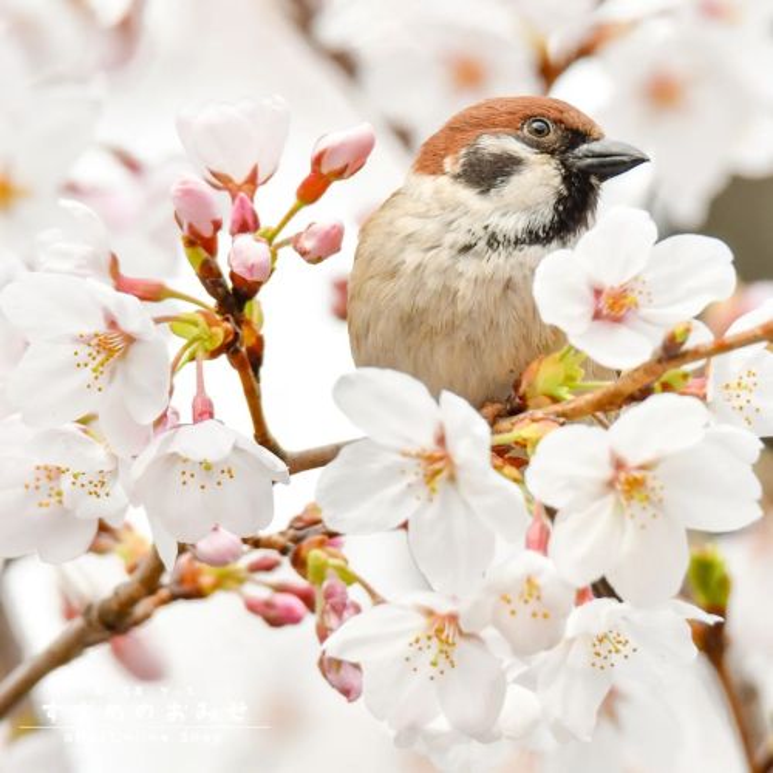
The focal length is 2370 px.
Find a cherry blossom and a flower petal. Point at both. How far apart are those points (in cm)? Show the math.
Cherry blossom: at (643, 493), depth ≈ 31.1 cm
Flower petal: at (390, 407), depth ≈ 31.0 cm
Offset in the image plane ≈ 3.5 cm
Depth offset = 31.1 - 31.0 = 0.1 cm
Total distance = √(offset in the image plane² + depth offset²) = √(3.5² + 0.1²) = 3.5 cm
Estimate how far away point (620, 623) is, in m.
0.32
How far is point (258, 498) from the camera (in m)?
0.32
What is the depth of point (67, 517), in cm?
34.2
